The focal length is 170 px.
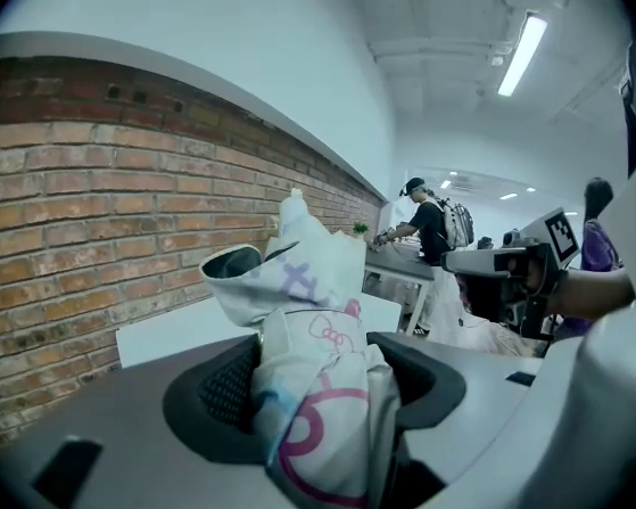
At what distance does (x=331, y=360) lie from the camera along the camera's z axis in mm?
68

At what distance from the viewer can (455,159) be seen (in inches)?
79.72

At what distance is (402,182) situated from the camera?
2.49m

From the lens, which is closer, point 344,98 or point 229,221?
point 229,221

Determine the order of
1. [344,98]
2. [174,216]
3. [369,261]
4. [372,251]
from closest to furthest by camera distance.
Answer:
[174,216]
[344,98]
[369,261]
[372,251]

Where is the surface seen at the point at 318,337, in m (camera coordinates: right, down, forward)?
(0.000, 0.038, 0.074)

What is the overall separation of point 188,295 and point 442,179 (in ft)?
19.10

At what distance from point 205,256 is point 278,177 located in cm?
45.6

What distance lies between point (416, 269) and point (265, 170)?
120.9cm

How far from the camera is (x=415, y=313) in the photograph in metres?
1.13

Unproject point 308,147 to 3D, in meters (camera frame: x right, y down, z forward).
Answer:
(-0.048, -0.582, 0.842)

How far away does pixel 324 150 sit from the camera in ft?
2.72

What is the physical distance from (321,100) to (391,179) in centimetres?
222.8

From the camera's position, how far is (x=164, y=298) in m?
0.41

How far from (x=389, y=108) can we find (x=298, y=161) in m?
2.00

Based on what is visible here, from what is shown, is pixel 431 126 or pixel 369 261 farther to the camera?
pixel 431 126

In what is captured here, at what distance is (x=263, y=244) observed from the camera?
0.73 meters

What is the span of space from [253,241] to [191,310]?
13.58 inches

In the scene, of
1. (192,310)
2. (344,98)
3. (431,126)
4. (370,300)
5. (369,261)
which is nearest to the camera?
(192,310)

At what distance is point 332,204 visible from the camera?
1.21 metres

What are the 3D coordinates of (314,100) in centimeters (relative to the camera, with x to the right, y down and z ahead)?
(-1.2, -66.7, 59.6)

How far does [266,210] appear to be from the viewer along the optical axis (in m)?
0.71
